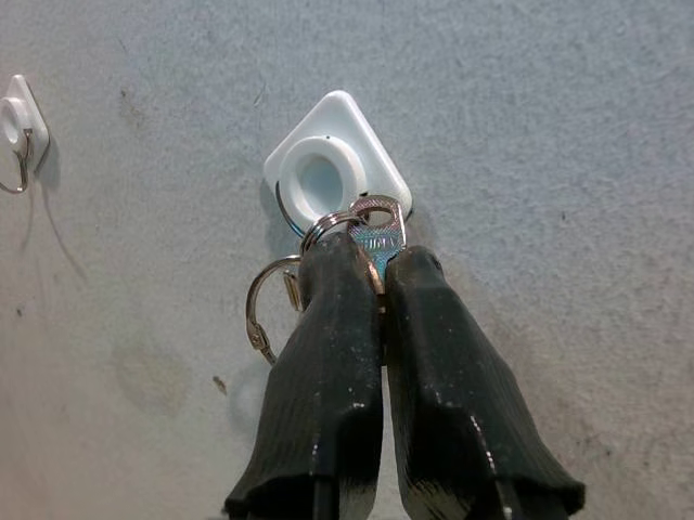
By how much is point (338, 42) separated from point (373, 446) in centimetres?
11.2

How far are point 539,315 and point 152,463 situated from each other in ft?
0.798

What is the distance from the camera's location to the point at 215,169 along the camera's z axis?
172 mm

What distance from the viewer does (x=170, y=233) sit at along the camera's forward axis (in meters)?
0.198

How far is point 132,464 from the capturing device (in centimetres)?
27.4

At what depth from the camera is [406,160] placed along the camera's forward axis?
0.411ft

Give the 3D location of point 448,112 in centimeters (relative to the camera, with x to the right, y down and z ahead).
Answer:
(2.7, -3.8, 11.5)

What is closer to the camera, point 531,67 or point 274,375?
point 274,375

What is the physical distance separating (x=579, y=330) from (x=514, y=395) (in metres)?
0.058

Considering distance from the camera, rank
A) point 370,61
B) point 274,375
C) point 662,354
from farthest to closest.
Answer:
1. point 370,61
2. point 662,354
3. point 274,375

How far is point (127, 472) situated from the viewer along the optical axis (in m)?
0.281

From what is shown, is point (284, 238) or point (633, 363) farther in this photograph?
point (284, 238)

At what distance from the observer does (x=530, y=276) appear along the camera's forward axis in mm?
114

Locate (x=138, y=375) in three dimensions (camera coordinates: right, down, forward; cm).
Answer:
(-11.6, 6.7, 24.6)

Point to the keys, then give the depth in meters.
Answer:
[369, 232], 0.124 meters

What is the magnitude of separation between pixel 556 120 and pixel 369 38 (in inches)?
2.20

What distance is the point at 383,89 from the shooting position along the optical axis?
124 mm

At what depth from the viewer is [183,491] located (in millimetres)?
246
